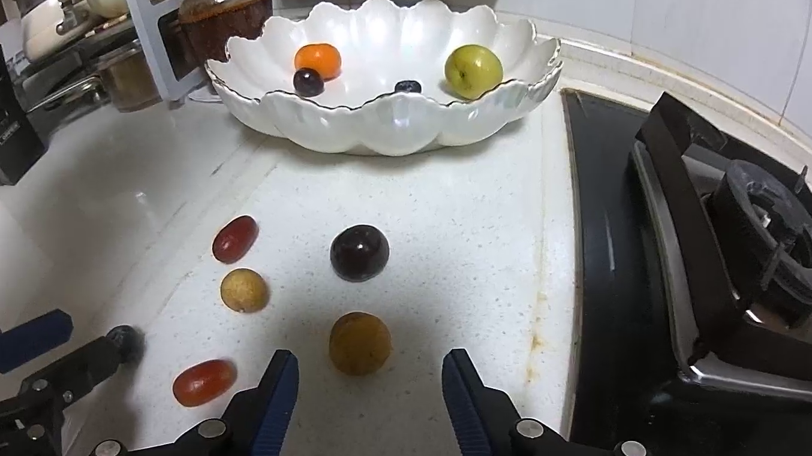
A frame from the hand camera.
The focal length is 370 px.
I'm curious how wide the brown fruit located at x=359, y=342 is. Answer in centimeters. ~2.5 centimeters
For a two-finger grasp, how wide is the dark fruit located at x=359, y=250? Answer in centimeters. ~2.9 centimeters
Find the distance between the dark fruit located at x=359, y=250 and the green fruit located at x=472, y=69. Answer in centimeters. ~18.8 centimeters
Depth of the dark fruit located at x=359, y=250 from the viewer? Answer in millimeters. ~172 millimeters
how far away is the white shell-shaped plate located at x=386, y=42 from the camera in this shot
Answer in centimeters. ~35.6 centimeters
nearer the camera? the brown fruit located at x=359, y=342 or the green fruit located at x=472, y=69 the brown fruit
